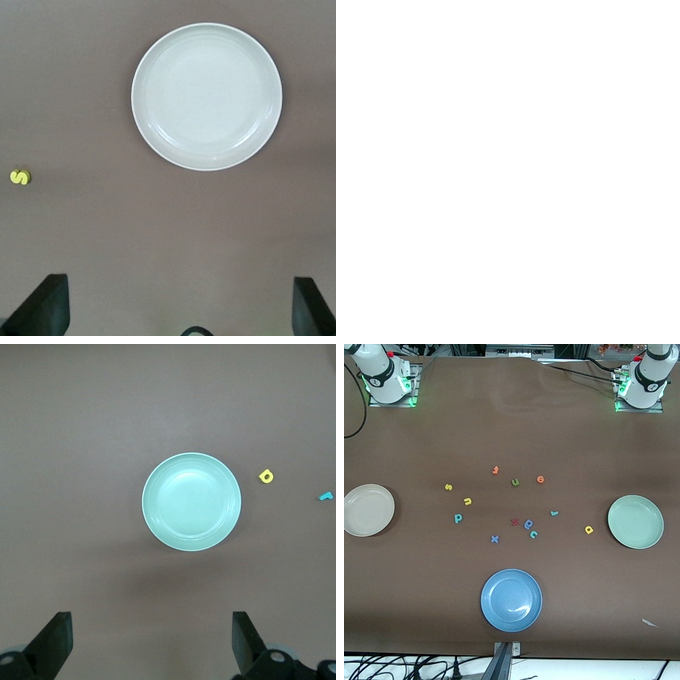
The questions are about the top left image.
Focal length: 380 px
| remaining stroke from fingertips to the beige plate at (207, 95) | 0.368 meters |
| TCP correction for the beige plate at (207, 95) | Right: 0.011 meters, then up: 0.086 meters |
